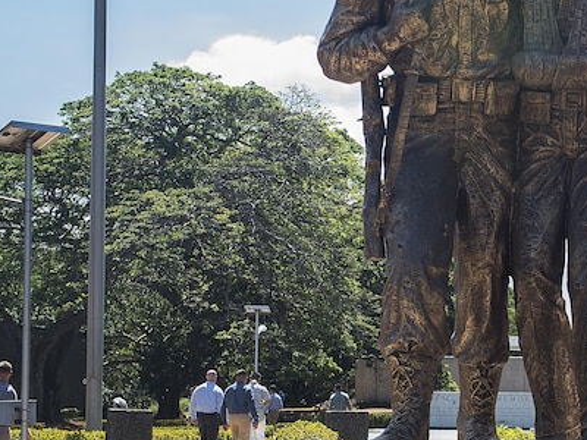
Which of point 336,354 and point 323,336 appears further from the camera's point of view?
point 336,354

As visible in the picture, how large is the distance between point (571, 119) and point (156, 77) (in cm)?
3571

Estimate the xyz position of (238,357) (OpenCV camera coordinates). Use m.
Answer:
(-1.40, 3.56, 36.34)

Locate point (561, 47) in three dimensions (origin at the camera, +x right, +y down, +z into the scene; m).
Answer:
(1.24, -0.80, 6.32)

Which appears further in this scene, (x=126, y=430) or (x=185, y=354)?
(x=185, y=354)

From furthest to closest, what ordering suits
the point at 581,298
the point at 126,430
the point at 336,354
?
the point at 336,354 → the point at 126,430 → the point at 581,298

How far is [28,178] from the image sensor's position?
18.9m

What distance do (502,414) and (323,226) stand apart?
7.04 metres

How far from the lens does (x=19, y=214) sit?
132ft

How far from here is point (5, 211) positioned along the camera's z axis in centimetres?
4033

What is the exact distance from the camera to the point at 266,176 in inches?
1455

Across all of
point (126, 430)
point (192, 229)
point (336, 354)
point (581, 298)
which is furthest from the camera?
point (336, 354)

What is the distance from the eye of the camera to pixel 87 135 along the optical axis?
3947cm

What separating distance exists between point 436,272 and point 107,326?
1235 inches

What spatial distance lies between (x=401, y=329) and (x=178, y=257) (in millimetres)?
29259

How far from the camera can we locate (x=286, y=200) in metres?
36.5

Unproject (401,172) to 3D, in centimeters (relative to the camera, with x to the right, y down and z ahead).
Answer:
(49, -22, 634)

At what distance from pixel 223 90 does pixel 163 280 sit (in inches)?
295

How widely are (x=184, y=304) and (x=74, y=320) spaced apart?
4266 millimetres

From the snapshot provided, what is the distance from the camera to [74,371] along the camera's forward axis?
154 ft

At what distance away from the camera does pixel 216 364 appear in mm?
37755

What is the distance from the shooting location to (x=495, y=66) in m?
6.33
